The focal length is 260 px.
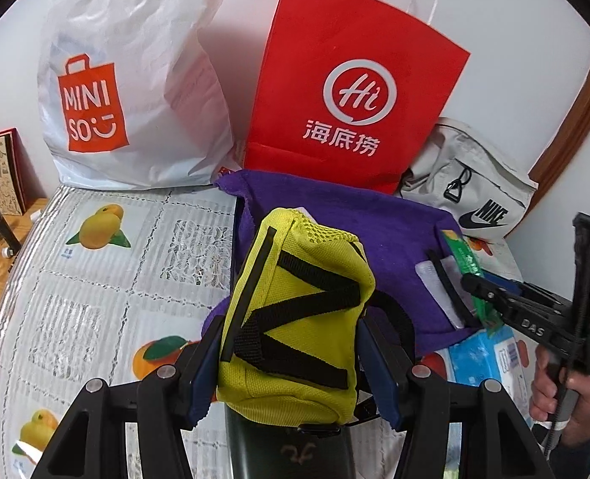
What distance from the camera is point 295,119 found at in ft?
0.943

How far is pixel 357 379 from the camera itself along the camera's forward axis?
0.102 m

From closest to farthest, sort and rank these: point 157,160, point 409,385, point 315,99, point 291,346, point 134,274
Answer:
point 409,385, point 291,346, point 134,274, point 157,160, point 315,99

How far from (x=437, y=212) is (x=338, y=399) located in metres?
0.364

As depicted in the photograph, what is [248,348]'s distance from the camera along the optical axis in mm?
89

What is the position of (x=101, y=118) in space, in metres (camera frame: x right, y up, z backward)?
(-0.175, 0.114, -0.169)

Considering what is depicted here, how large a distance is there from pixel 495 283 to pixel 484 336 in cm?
7.3

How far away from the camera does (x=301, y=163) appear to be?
1.100 feet

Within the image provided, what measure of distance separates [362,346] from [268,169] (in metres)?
0.288

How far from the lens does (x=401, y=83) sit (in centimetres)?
24.3

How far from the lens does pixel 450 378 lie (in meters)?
0.237

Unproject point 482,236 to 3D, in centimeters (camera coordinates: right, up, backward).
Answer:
(37.5, 1.2, -42.3)

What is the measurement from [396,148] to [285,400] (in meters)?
0.322

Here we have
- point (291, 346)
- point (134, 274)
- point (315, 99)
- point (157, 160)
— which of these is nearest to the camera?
point (291, 346)

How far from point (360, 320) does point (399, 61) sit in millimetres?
276

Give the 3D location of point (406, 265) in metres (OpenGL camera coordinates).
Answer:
(0.148, -0.033, -0.321)

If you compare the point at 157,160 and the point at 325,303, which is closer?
the point at 325,303

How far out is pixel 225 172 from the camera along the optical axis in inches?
12.78

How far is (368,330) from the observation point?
0.314 feet

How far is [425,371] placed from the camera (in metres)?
0.069

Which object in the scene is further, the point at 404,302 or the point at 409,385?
the point at 404,302

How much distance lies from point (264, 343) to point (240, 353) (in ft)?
0.034

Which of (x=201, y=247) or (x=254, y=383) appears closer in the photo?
(x=254, y=383)
